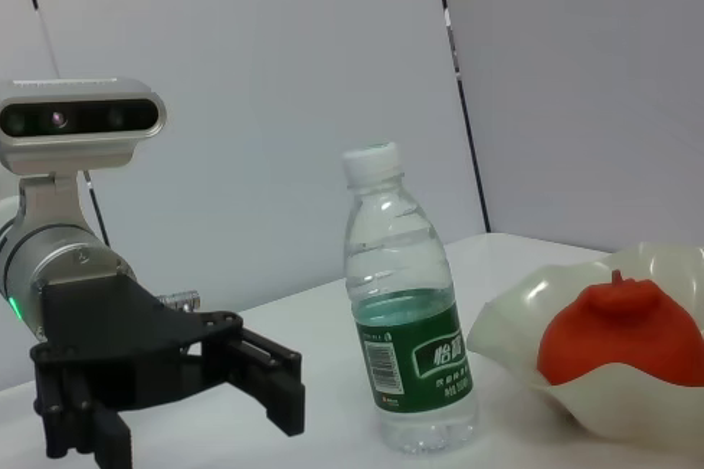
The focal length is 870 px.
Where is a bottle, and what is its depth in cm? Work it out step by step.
Pixel: (398, 274)
Edges: (371, 146), (433, 451)
Span in pixels = √((433 - 371)² + (451 - 146)²) = 311 px
Physical span ≈ 17.7 cm
Depth = focal length × physical span / span in pixels = 870 × 17.7 / 311 = 49.5 cm
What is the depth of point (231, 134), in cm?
88.1
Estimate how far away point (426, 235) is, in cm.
48.8
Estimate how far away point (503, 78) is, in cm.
85.5
